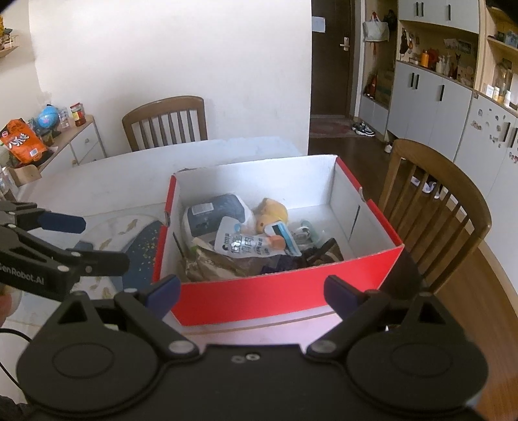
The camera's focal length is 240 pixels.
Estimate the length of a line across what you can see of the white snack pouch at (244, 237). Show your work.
True size ≈ 10.7 cm
Edges: (216, 235), (295, 243)
Size in the image = √((295 − 216)² + (243 − 235)²) = 79 px
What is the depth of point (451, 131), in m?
1.295
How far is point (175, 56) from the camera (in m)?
0.901
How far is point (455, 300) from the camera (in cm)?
99.8
